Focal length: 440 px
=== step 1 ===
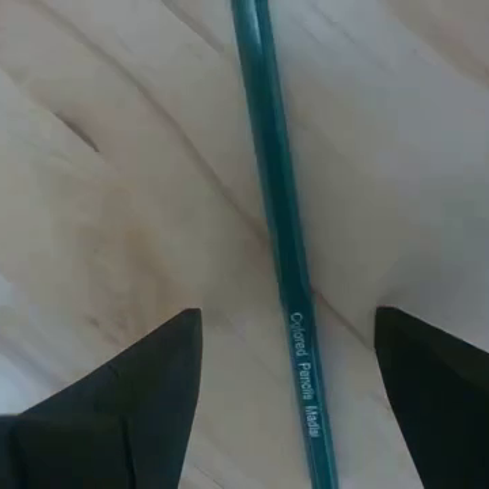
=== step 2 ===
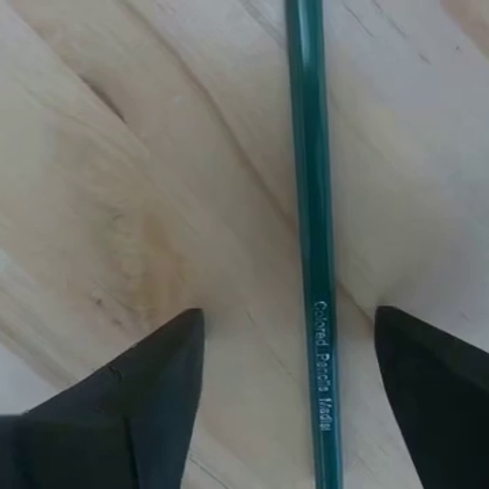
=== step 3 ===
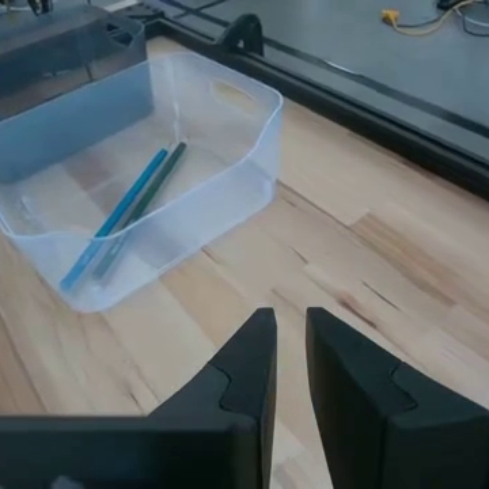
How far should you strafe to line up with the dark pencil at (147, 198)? 9.2 cm left
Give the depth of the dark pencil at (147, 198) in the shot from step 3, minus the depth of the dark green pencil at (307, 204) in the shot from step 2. 25.6 cm
